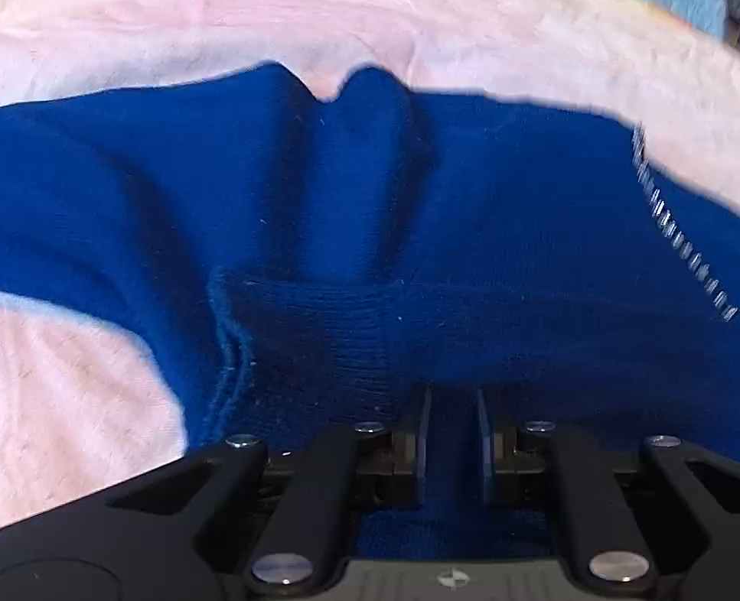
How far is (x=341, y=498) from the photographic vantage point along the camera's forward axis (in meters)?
0.080

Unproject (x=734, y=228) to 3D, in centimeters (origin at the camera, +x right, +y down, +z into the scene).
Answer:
(19.3, -3.7, 26.1)

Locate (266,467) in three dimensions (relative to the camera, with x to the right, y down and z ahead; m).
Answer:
(-0.018, 0.028, 0.094)

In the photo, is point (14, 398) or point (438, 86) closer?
point (14, 398)

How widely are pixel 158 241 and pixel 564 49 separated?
0.293m

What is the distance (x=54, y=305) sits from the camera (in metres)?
0.162

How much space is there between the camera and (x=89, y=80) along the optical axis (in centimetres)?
22.9

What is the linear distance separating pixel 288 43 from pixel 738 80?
42.2 centimetres

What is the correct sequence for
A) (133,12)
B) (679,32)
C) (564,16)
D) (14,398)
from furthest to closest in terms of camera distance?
(679,32) > (564,16) > (133,12) > (14,398)

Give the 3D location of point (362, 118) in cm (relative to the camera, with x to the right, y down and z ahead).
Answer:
(-0.4, -7.3, 22.5)

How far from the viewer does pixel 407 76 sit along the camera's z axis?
0.273 metres

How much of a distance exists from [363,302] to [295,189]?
0.191 ft

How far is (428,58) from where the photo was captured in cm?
28.6

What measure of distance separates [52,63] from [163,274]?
152 millimetres

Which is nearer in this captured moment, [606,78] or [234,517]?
[234,517]

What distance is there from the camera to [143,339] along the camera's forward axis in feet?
0.539

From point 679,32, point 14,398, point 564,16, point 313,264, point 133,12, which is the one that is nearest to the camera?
point 14,398

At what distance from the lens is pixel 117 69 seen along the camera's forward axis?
0.235 m

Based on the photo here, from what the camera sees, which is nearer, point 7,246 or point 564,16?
point 7,246

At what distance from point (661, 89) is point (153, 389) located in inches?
14.56

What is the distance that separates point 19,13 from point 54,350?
25.7cm

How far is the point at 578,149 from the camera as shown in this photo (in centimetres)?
24.9

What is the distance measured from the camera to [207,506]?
2.97 inches
